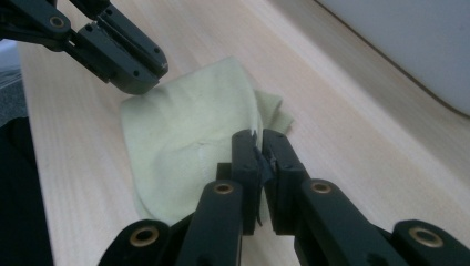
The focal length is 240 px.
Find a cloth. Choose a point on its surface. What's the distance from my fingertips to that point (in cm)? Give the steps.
Where the fingertips would meet: pixel (253, 147), depth ≈ 11.2 cm
Cloth: pixel (182, 120), depth ≈ 15.8 cm
Forward = object depth - fingertip depth = 15.8 - 11.2 = 4.6 cm
Right of the fingertips ≈ -4.3 cm
Down from the fingertips ≈ -1.5 cm
Total distance = sqrt(forward^2 + right^2 + down^2) = sqrt(4.6^2 + (-4.3)^2 + (-1.5)^2) = 6.5 cm
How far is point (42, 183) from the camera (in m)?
0.149
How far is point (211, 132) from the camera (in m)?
0.149
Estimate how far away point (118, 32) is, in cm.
12.5
